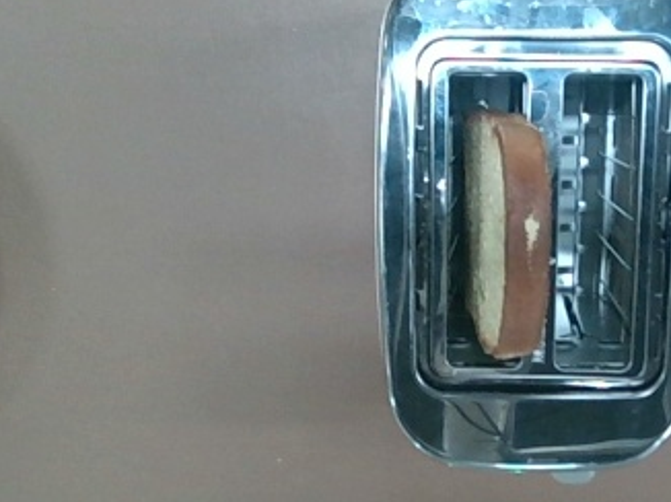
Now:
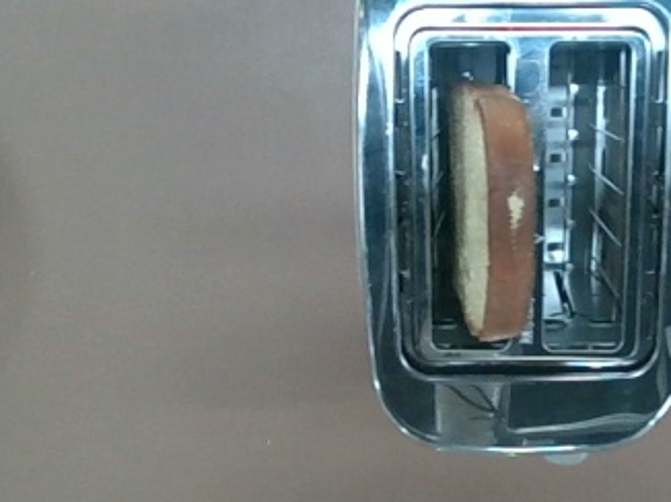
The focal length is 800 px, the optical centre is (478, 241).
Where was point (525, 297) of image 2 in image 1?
[539, 316]
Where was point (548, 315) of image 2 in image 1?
[559, 336]
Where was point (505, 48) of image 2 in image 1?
[521, 78]
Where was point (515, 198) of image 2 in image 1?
[531, 221]
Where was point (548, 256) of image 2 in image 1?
[559, 279]
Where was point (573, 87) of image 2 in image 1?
[584, 116]
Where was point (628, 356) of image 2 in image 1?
[636, 377]
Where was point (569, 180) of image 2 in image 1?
[579, 206]
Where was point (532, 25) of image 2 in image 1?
[547, 57]
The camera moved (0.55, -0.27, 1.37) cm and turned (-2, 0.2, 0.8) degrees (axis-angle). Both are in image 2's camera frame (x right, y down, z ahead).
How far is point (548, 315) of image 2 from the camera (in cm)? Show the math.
Match in image 1: (559, 336)
Lens distortion: small
With the camera's turn undone = (559, 336) rotated by (2, -0.2, -0.8) degrees = (557, 307)
Parallax in x = 557 − 548 = 9 px, too small to triangulate
Depth ≈ 38.5 cm
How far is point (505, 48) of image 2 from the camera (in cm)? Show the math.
Match in image 1: (521, 78)
Lens distortion: small
With the camera's turn undone = (521, 78) rotated by (2, -0.2, -0.8) degrees = (516, 48)
Parallax in x = 516 − 505 = 11 px
Pixels from centre = 516 − 478 = 38 px
Depth = (focal length × move right − pixels from centre × move ahead) / parallax = (800 × 0.55 − 38 × 1.37) / 11 = (440 − 52.06) / 11 = 387.94 / 11 = 35.3 cm
